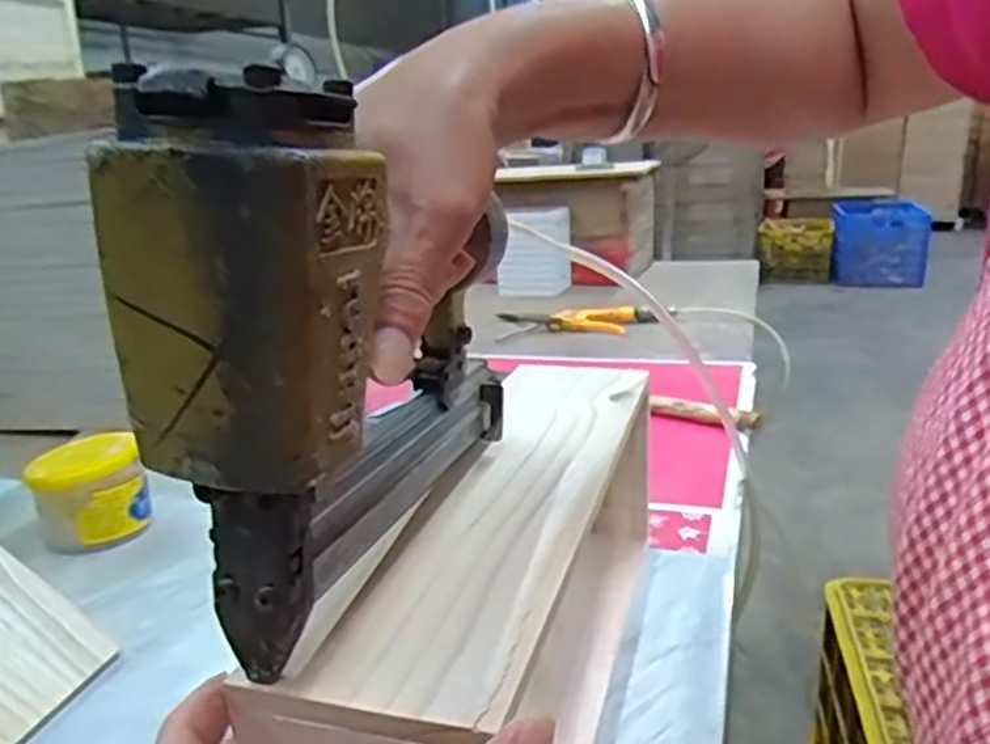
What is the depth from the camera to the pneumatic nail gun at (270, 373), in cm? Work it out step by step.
Edges: (124, 63), (274, 682)
True size parallel to the image plane ≈ 22.9 cm
Apparent size = √((274 - 124)² + (682 - 63)²) = 637 px
Focal length ≈ 830 px
Depth = focal length · true size / apparent size = 830 · 22.9 / 637 = 29.8 cm
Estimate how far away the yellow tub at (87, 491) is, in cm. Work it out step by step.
Edges: (36, 509), (146, 476)
True size parallel to the image plane ≈ 8.6 cm
Apparent size = √((146 - 36)² + (509 - 476)²) = 115 px
Depth = focal length · true size / apparent size = 830 · 8.6 / 115 = 62.1 cm
